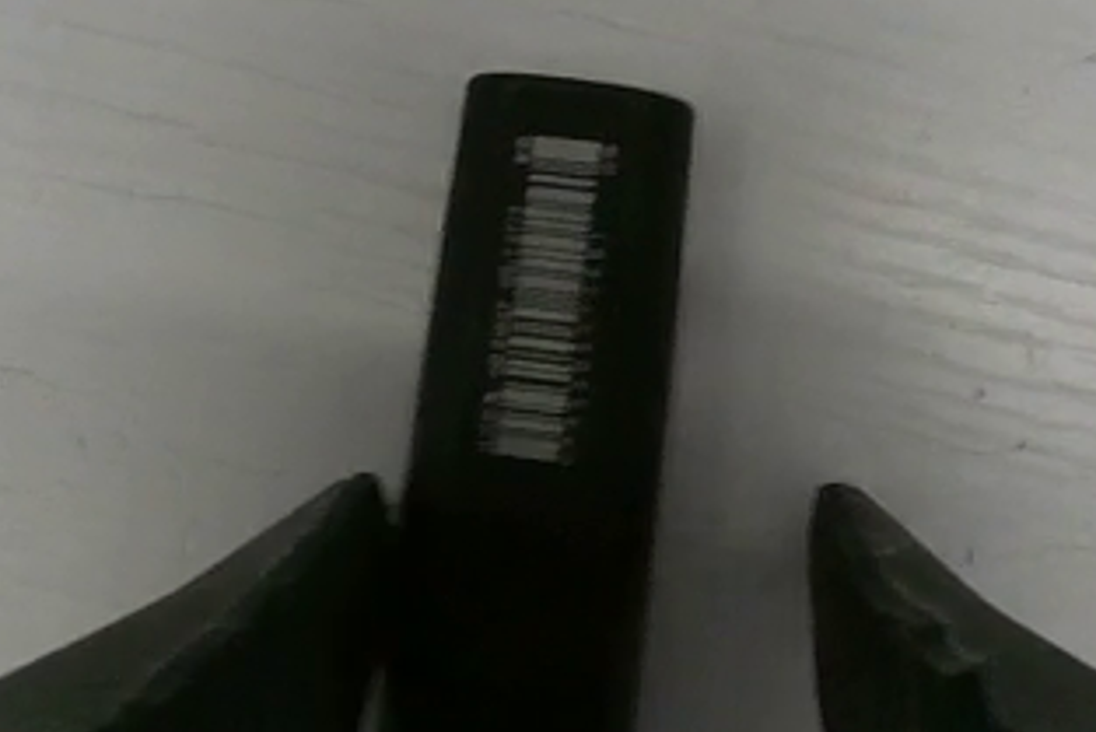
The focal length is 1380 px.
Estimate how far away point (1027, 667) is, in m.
0.095
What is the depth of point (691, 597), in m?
0.151
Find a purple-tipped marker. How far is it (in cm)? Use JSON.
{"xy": [530, 502], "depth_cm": 13.6}
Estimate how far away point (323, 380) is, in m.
0.150
